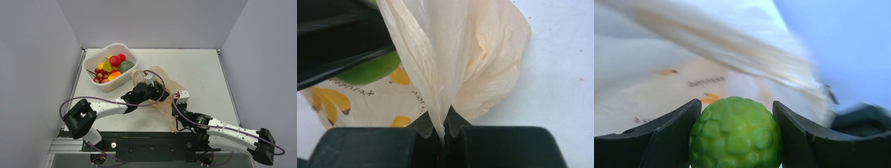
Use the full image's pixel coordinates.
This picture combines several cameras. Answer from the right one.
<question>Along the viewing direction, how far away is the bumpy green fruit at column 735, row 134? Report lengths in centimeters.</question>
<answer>9.0 centimeters.</answer>
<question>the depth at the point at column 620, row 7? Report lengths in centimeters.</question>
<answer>24.0 centimeters.</answer>
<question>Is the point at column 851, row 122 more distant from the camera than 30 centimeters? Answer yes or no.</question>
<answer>No.</answer>
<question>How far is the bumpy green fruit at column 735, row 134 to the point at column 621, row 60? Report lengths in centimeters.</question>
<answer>23.2 centimeters.</answer>
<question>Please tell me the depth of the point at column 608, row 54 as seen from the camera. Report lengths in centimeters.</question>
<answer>21.7 centimeters.</answer>
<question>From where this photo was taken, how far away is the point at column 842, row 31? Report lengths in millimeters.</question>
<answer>498 millimeters.</answer>
